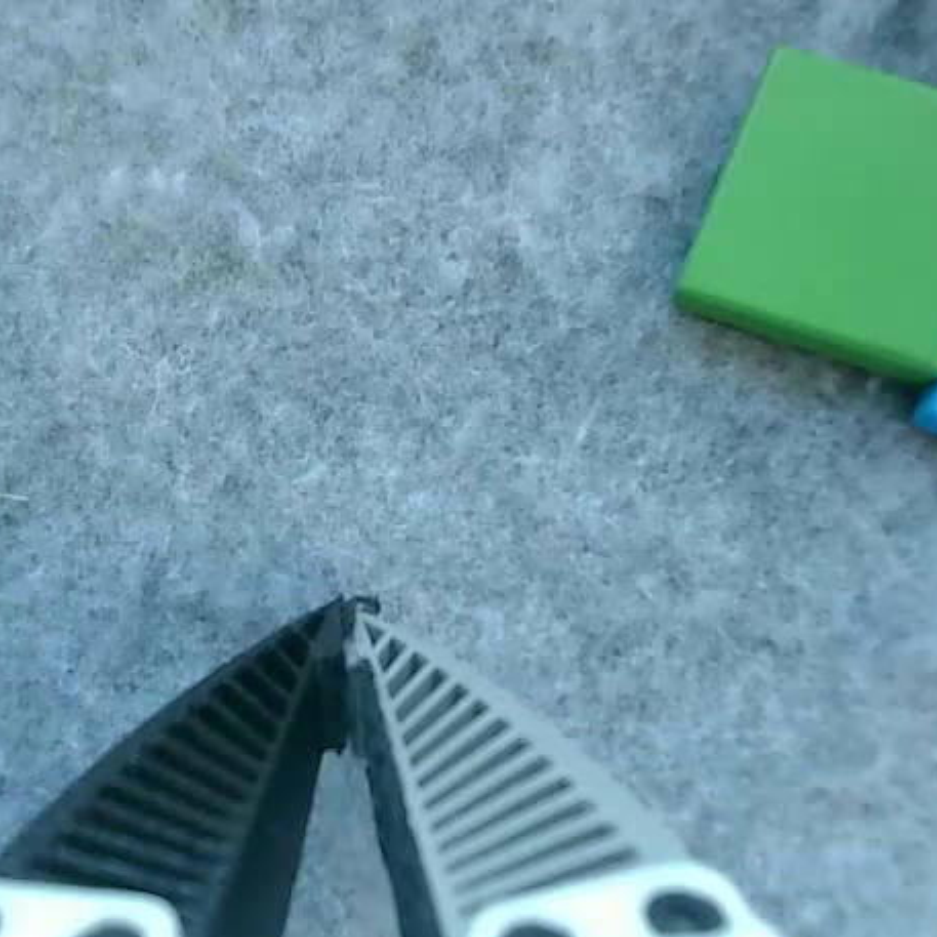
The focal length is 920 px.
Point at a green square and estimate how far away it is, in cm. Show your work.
Location: (856, 214)
Endpoints: (811, 351), (902, 78)
Apparent span = sqrt((902 - 811)**2 + (351 - 78)**2) = 288 px
Real span ~ 3.6 cm
Depth = focal length * real span / apparent span = 920 * 3.6 / 288 = 11.5 cm
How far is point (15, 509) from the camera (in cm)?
14.2
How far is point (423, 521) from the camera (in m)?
0.133
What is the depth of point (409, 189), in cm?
13.8
